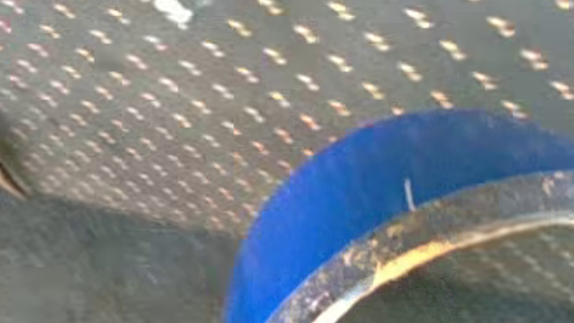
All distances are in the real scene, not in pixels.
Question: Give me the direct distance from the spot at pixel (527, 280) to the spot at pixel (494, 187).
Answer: 28.4 cm

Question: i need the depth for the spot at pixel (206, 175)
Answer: 31.7 cm

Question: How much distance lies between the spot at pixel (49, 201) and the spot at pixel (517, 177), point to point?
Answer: 39.1 cm

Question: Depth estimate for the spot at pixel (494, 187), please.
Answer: 6.6 cm

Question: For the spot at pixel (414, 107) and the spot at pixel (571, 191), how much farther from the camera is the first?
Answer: 16.3 cm

